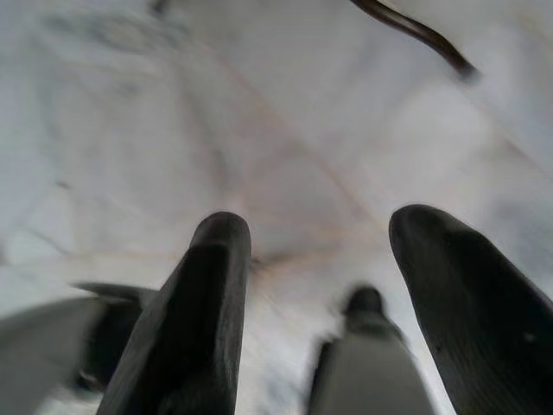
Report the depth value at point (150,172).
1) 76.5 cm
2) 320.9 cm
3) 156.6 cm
1
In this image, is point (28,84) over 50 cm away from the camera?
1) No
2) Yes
2
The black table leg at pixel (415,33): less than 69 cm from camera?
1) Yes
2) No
1
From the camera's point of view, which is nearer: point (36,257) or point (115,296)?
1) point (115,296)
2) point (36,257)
1
